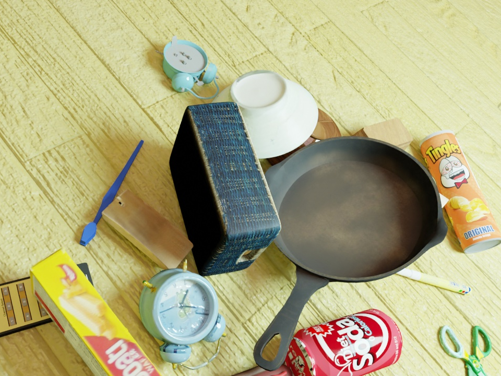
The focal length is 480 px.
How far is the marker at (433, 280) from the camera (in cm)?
74.6
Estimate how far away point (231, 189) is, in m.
0.59
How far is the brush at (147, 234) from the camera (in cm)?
62.1
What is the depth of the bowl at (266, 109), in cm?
73.3
